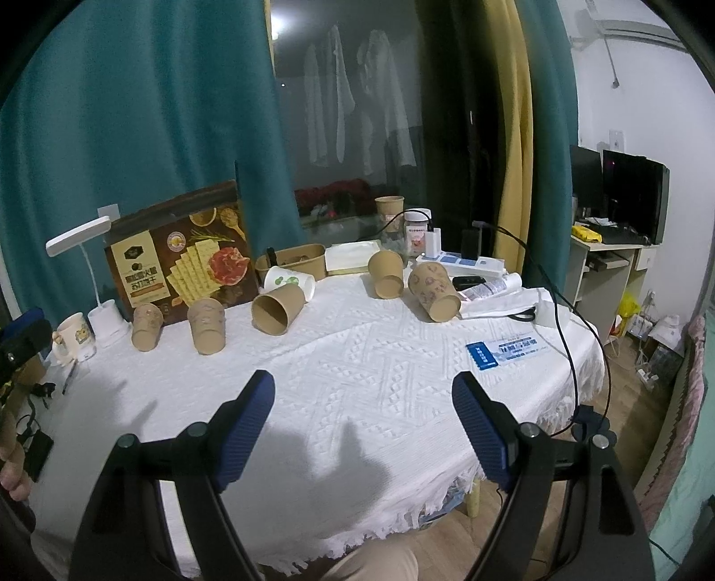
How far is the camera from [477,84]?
0.768m

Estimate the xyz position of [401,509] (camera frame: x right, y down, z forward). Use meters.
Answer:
(0.038, 0.203, 0.205)

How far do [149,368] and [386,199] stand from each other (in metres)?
0.643

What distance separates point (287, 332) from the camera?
444 millimetres

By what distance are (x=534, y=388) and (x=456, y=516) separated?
70.9 centimetres

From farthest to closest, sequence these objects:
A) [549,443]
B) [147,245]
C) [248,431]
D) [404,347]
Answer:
[147,245] → [404,347] → [248,431] → [549,443]

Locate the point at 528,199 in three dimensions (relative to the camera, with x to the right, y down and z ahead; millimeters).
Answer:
(590, -351, 800)

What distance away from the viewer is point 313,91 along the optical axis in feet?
2.421

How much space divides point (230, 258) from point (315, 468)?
0.433m

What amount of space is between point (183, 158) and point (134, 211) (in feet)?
0.565

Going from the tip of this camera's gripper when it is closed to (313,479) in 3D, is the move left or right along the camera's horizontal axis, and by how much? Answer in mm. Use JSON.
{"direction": "left", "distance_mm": 47}

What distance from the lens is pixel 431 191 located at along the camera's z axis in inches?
46.94

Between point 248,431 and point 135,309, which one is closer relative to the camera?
point 248,431

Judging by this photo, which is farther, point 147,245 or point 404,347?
point 147,245

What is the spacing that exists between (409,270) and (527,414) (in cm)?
41.2

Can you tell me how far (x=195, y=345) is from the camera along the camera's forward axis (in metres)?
0.385

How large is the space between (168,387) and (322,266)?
1.323 feet

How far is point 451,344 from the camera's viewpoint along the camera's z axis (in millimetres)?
369

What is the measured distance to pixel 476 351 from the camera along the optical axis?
13.72 inches

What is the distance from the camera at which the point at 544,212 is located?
0.775m

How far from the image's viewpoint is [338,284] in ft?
1.908

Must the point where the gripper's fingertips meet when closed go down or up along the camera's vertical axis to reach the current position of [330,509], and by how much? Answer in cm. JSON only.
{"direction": "down", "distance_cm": 15.0}

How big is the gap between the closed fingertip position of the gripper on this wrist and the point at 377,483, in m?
0.156

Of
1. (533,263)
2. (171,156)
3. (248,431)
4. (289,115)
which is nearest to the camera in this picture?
(248,431)

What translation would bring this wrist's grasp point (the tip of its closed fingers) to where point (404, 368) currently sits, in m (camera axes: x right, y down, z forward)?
(0.053, 0.053, 0.215)

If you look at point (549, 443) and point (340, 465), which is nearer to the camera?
point (549, 443)

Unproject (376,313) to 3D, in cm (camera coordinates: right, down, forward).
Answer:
(2.4, 2.5, 46.5)
